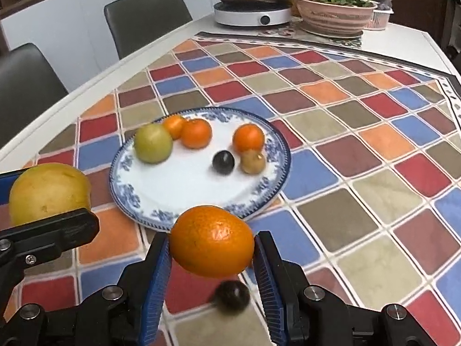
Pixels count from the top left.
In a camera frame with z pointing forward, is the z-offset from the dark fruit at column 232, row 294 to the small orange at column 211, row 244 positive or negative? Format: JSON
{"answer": "negative"}

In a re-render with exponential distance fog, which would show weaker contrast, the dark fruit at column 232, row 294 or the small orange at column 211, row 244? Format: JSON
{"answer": "the dark fruit"}

